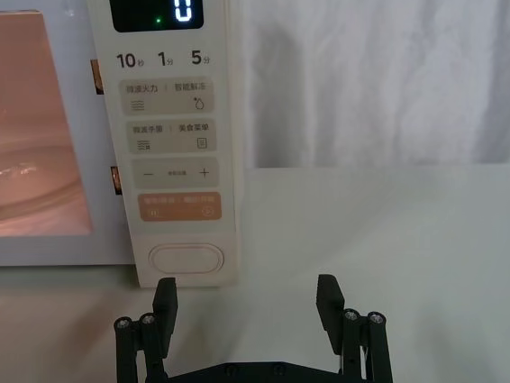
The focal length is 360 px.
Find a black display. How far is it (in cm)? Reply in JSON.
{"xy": [150, 8], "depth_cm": 20.0}
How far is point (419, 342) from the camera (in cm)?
24.7
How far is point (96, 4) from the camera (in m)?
0.200
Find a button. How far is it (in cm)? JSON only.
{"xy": [186, 259], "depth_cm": 27.2}
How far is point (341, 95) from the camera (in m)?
0.552
